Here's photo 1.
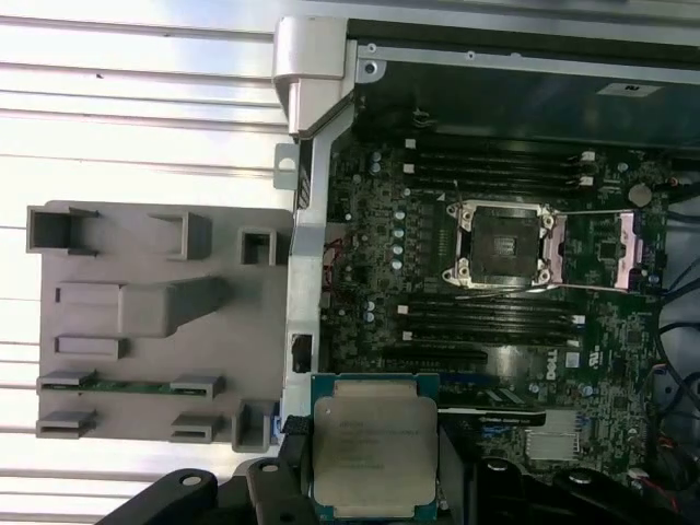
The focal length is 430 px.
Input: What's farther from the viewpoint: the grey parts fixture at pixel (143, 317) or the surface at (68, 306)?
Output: the surface at (68, 306)
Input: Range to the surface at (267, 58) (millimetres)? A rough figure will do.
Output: 379 mm
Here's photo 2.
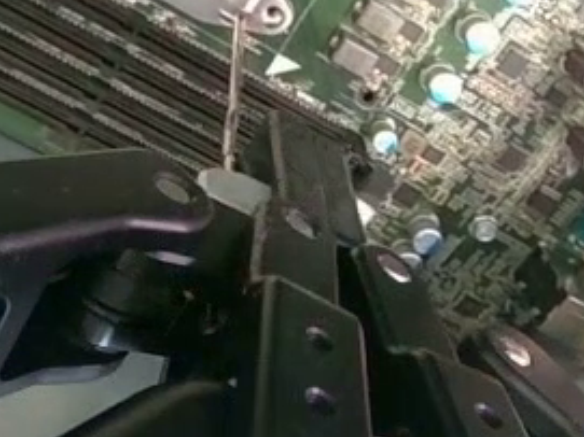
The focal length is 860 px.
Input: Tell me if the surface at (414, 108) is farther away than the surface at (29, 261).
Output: yes
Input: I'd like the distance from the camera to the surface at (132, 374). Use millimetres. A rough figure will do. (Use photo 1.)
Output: 379 mm
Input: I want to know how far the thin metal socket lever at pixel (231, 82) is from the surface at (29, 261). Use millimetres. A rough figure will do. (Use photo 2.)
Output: 132 mm
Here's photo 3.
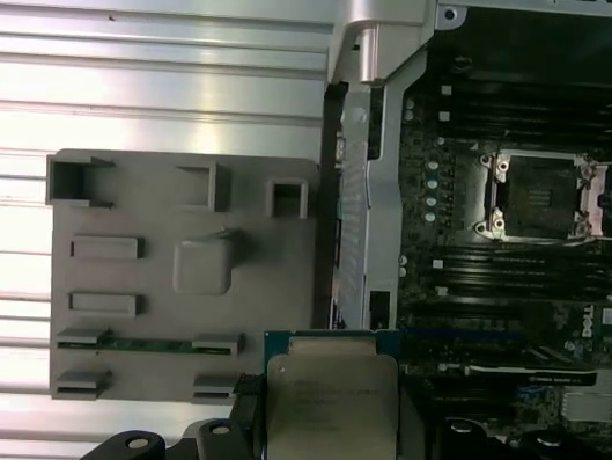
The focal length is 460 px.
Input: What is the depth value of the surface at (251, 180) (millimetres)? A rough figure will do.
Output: 379 mm
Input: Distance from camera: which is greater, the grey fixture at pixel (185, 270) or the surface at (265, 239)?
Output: the surface at (265, 239)
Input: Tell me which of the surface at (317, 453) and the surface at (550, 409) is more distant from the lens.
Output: the surface at (550, 409)
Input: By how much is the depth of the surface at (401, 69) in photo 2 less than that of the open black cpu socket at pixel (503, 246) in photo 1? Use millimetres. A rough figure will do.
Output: 151 mm
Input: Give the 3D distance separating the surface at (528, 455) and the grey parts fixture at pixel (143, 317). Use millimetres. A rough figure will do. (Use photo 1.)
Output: 330 mm
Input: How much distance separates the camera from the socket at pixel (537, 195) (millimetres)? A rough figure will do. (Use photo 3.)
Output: 375 mm
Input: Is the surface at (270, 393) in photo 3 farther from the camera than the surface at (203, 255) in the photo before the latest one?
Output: yes
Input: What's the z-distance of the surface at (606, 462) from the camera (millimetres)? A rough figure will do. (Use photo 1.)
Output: 382 mm
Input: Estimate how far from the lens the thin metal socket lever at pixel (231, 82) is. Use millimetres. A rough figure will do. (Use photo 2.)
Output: 216 mm
